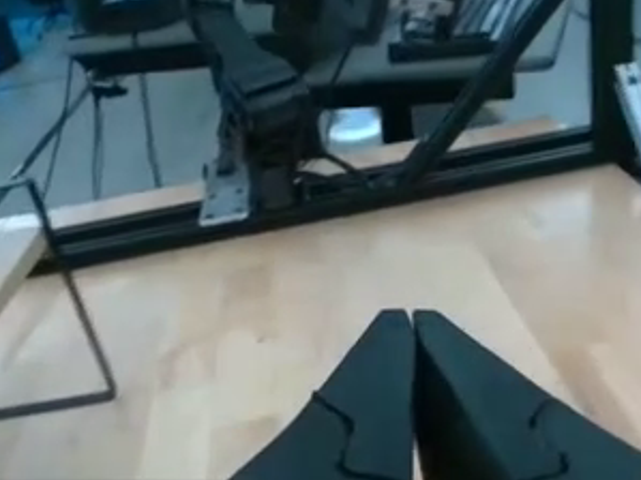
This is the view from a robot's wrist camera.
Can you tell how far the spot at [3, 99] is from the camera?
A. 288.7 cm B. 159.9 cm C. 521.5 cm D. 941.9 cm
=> C. 521.5 cm
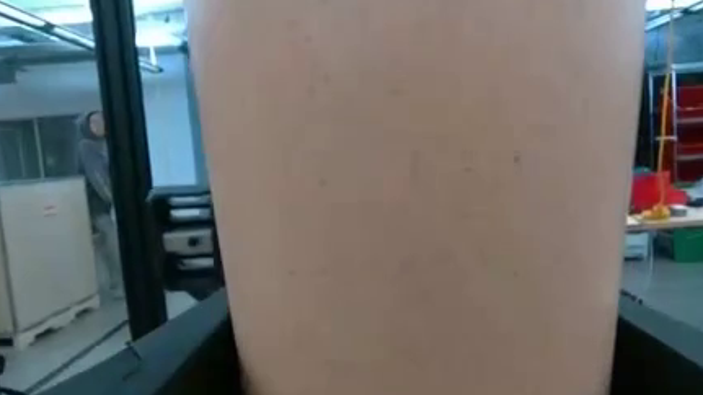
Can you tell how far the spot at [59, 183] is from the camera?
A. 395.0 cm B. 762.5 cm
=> A. 395.0 cm
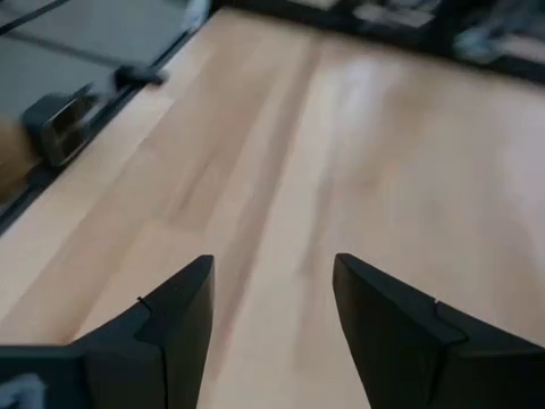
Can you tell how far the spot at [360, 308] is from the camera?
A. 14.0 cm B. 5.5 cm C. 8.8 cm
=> C. 8.8 cm
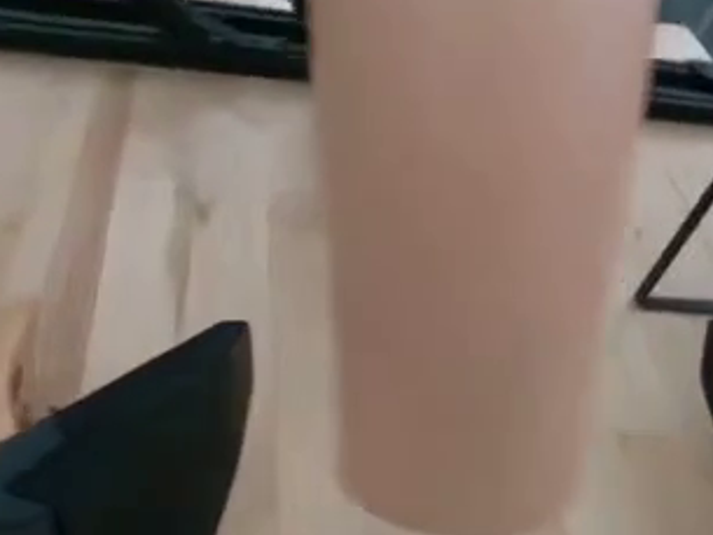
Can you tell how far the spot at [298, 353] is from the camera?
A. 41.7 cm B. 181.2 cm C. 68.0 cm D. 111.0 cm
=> A. 41.7 cm
